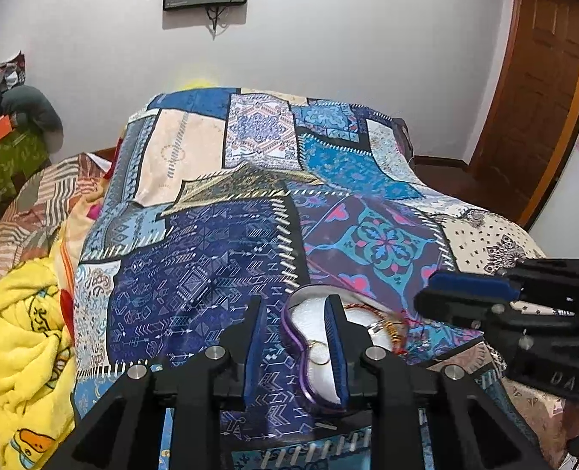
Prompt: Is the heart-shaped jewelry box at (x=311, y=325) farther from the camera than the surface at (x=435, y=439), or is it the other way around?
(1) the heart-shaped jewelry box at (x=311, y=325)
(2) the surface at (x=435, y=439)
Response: 1

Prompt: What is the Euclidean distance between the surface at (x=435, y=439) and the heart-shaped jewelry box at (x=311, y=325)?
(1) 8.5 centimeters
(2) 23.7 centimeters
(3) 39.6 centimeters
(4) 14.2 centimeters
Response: 4

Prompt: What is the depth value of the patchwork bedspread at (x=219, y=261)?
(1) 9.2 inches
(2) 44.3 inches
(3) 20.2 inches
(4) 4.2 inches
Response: 1

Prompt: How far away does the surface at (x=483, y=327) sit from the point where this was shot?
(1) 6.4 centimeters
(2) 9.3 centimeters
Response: 2

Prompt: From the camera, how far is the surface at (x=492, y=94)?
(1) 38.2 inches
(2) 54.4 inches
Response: 2

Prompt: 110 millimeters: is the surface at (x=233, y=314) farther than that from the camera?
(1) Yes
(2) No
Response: 1

